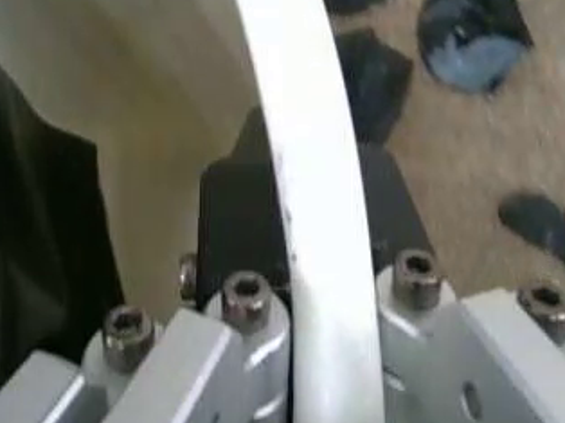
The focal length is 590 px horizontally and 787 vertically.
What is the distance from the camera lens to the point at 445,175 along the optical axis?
370 millimetres

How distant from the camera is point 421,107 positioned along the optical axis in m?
0.381

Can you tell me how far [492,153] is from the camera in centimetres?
36.7

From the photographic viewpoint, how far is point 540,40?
0.372m

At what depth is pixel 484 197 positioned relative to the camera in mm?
364
